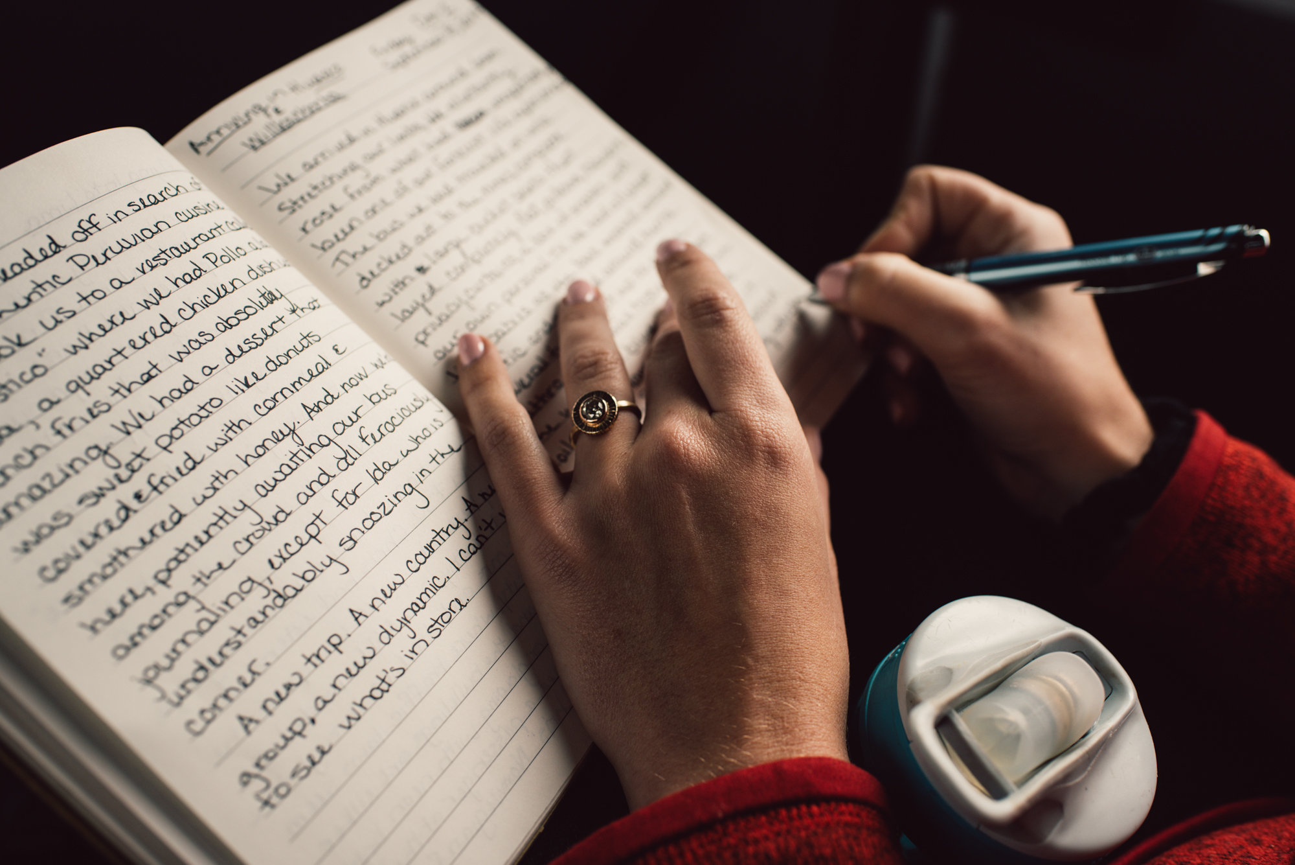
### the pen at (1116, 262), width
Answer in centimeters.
Around 1.3 cm, I'd say.

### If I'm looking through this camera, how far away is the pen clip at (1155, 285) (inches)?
Maybe 7.9 in.

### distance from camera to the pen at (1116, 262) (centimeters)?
Its depth is about 19.6 cm.

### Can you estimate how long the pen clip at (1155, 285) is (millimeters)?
39 mm or so.

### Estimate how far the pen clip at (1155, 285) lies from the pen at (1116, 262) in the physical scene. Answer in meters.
0.014 m or so.

